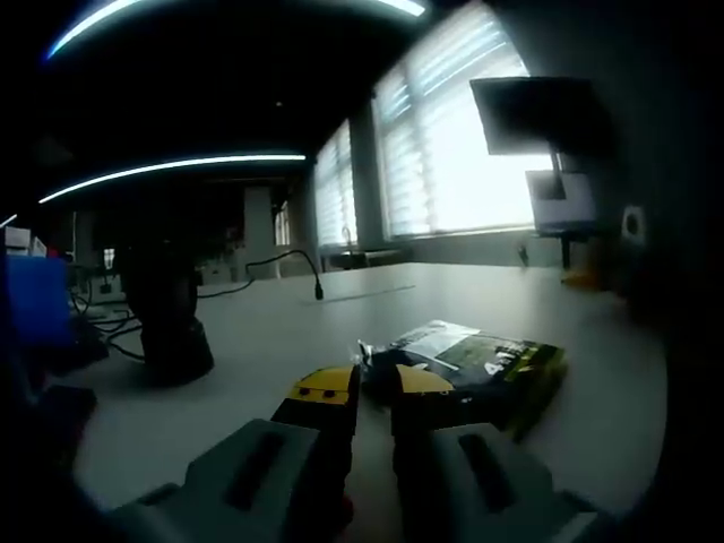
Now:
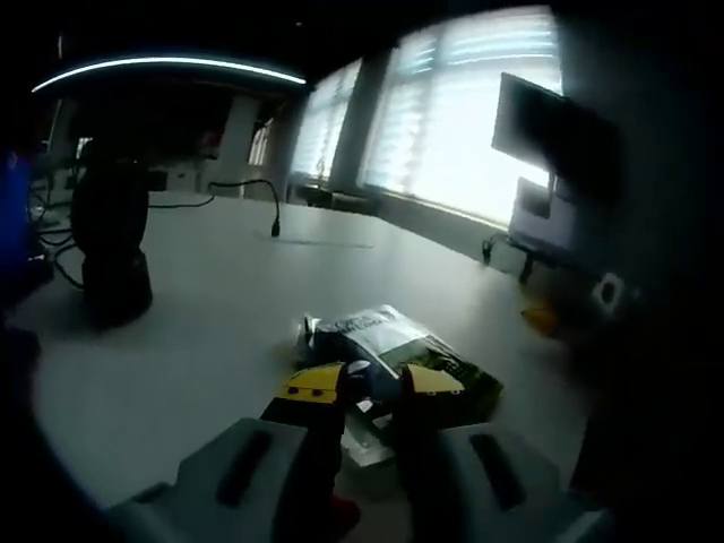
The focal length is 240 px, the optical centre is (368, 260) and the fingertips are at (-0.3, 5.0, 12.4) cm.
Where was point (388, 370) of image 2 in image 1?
[447, 366]
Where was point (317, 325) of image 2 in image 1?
[373, 349]
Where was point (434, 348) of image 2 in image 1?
[487, 339]
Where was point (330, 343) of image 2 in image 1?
[391, 358]
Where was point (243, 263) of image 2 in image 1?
[295, 323]
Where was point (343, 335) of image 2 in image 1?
[399, 350]
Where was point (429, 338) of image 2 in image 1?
[481, 333]
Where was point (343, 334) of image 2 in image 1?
[399, 349]
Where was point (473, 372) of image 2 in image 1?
[529, 348]
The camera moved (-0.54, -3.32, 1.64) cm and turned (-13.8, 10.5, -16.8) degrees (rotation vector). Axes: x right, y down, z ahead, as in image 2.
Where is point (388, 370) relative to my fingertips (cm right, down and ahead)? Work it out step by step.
Match in image 1: (447, 366)
Lens distortion: too large to triangulate
Depth by eye ≈ 16.6 cm
Right of the camera ≈ 1.5 cm
Down from the camera ≈ 8.2 cm
From the fingertips = (right, down, depth) - fingertips = (1.5, 8.2, 16.6) - (-0.3, 5.0, 12.4) = (1.8, 3.2, 4.2) cm
Would the fingertips close on that exact spot? no
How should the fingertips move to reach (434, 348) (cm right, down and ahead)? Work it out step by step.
Match in image 1: (487, 339)
Lens distortion: too large to triangulate
Depth by eye ≈ 20.2 cm
Right of the camera ≈ 6.0 cm
Down from the camera ≈ 8.0 cm
From the fingertips = (right, down, depth) - fingertips = (6.0, 8.0, 20.2) - (-0.3, 5.0, 12.4) = (6.3, 3.0, 7.8) cm
Would the fingertips close on that exact spot? no
